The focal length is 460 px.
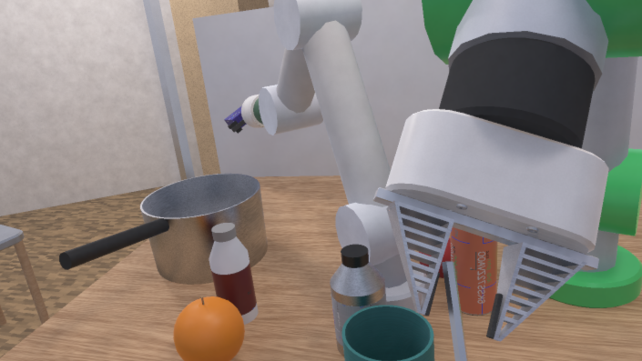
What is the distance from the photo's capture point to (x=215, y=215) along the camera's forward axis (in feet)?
2.225

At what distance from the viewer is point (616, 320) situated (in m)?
0.555

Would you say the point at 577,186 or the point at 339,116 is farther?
the point at 339,116

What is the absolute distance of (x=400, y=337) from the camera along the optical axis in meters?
0.490

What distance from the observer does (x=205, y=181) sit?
85.5 centimetres

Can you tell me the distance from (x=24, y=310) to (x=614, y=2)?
2198 millimetres

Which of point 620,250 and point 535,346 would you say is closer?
point 535,346

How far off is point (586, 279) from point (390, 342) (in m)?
0.261

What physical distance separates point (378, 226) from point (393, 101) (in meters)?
0.536

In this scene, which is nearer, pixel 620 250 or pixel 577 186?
pixel 577 186

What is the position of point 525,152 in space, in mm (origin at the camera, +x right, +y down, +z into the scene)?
(98, -14, 229)

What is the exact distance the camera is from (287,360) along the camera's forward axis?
0.535 meters

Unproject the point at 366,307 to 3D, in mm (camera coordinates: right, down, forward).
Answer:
(46, 132, 482)

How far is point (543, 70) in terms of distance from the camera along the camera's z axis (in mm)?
227

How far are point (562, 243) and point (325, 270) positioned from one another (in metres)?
0.505

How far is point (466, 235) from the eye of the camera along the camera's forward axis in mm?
545

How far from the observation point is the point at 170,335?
59.5 centimetres
